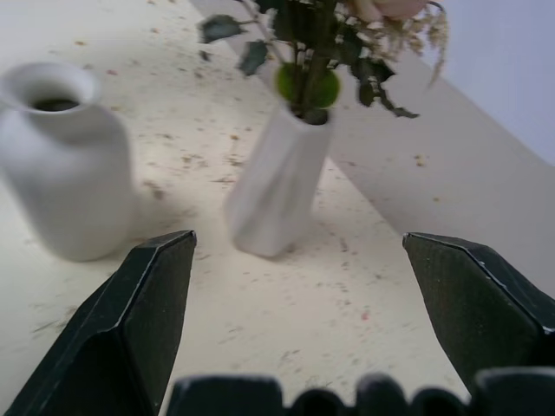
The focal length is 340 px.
Does the gap between the lens and the surface at column 330, row 127 exceed 11 cm?

Yes

quick q: the surface at column 15, row 361 farther from cam than the surface at column 232, row 243?

No

What distance separates the surface at column 91, row 162 from the camera?

Close to 20.4 cm.

Depth comparison between the surface at column 297, row 303 and the surface at column 176, row 260: which is farther?

The surface at column 297, row 303, by depth.

How far from the camera would you say the surface at column 252, row 247 is?

The surface at column 252, row 247 sits about 31.5 cm away.

